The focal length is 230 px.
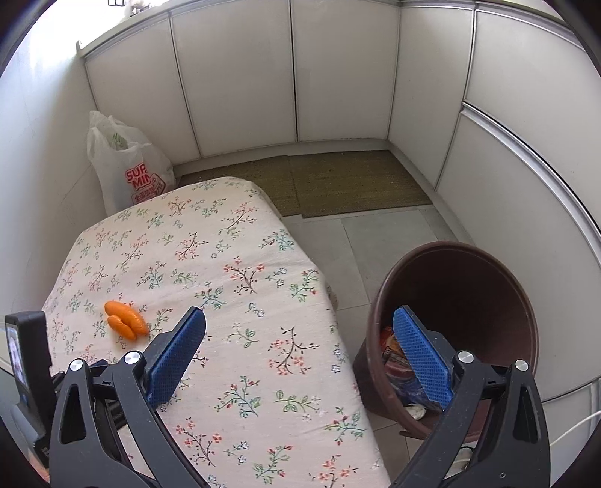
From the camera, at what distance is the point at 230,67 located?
595 mm

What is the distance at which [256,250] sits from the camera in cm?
31.7

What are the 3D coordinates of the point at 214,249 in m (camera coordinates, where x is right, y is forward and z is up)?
(-0.126, 0.321, -0.007)

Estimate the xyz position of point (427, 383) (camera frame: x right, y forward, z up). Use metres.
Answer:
(0.048, 0.067, -0.053)

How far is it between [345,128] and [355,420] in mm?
959

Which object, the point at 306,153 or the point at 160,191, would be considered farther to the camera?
the point at 306,153

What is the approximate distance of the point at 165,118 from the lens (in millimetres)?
675

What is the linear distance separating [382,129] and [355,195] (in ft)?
1.243

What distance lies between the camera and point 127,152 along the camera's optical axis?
57.4 centimetres

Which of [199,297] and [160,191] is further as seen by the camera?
[160,191]

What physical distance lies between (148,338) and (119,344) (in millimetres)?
56

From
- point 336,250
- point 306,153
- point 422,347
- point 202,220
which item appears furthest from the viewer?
point 306,153

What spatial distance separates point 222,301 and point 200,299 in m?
0.031

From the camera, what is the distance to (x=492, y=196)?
1.364ft

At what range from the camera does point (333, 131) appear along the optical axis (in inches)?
34.17

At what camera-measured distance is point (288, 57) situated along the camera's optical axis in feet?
1.979

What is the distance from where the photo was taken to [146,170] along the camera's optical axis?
2.177ft

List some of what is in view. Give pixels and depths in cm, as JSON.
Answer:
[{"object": "smooth brown bin", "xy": [485, 255], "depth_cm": 25.4}]
